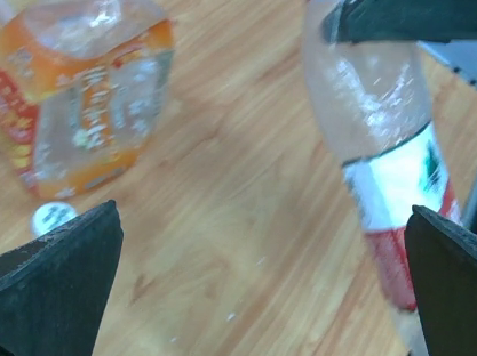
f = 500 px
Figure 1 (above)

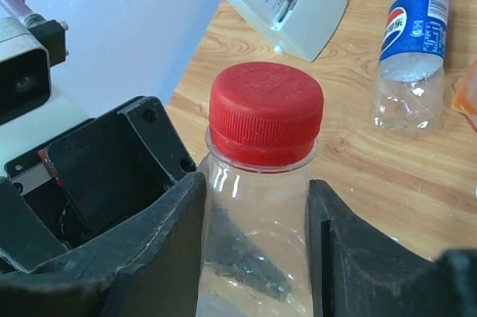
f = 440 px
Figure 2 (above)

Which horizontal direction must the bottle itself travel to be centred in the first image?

right

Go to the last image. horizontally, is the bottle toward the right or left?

right

